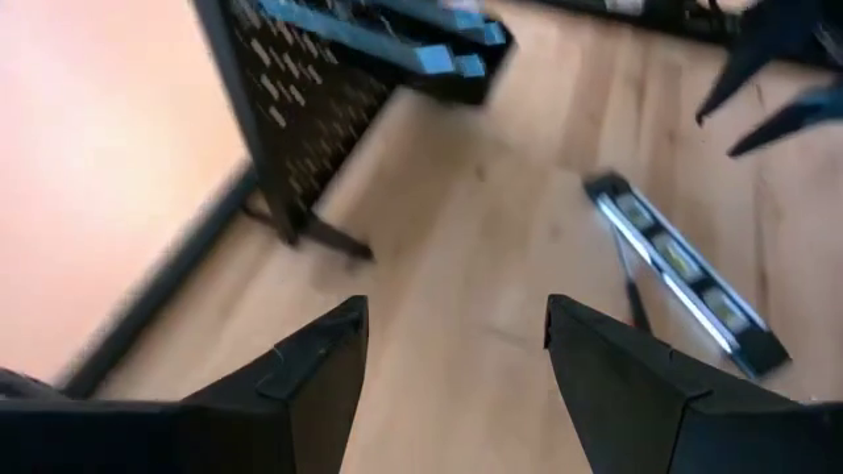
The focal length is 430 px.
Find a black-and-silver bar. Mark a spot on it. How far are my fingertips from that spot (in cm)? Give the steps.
Where the fingertips would meet: pixel (464, 315), depth ≈ 11.0 cm
Black-and-silver bar: pixel (725, 314), depth ≈ 36.2 cm
Ahead = object depth − fingertip depth = 36.2 − 11.0 = 25.2 cm
Right of the fingertips ≈ 24.7 cm
Down from the fingertips ≈ 4.4 cm
Straight-line distance = √(ahead² + right² + down²) = √(25.2² + 24.7² + 4.4²) = 35.6 cm
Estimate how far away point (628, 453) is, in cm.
7.2
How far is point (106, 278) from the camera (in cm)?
36.4
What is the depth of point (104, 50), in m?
0.547
